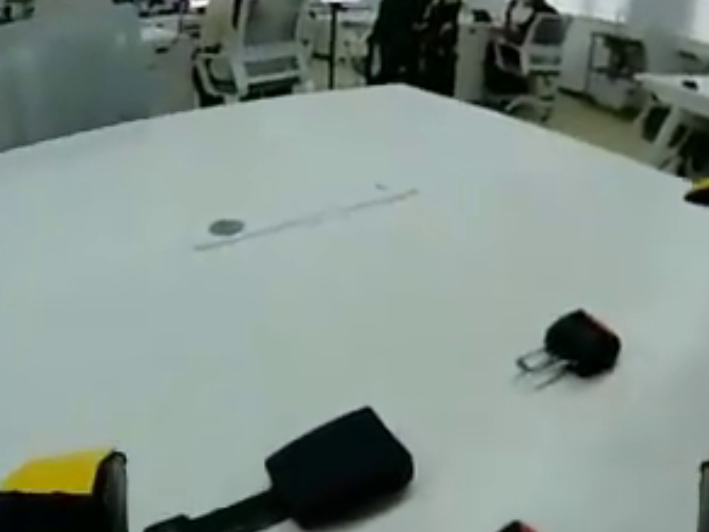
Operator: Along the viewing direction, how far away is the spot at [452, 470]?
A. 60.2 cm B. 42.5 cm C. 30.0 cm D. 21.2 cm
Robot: C
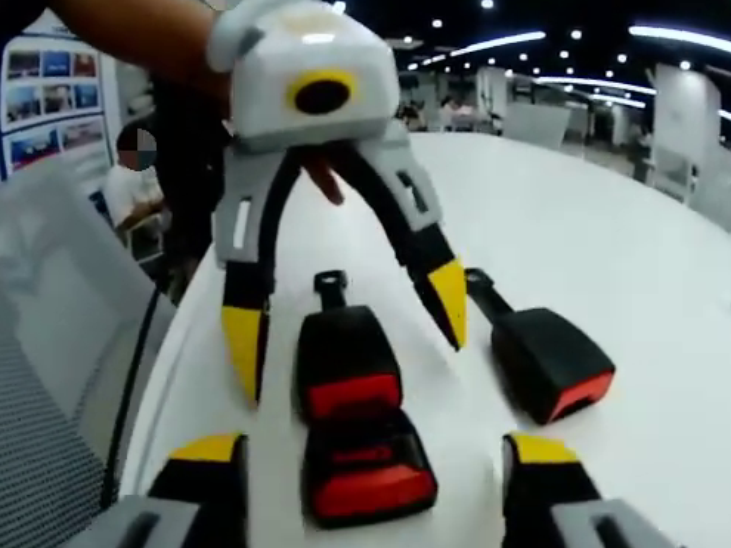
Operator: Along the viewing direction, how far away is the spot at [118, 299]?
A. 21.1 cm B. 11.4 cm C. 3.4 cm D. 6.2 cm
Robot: A
